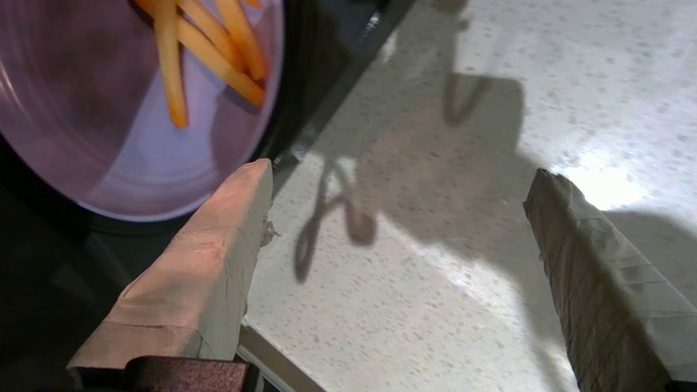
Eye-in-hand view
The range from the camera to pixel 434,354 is 260 mm.
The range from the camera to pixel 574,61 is 195 mm.
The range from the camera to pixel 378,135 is 239 mm.
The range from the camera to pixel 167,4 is 197 mm.
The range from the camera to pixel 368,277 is 263 mm.
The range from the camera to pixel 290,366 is 302 mm.
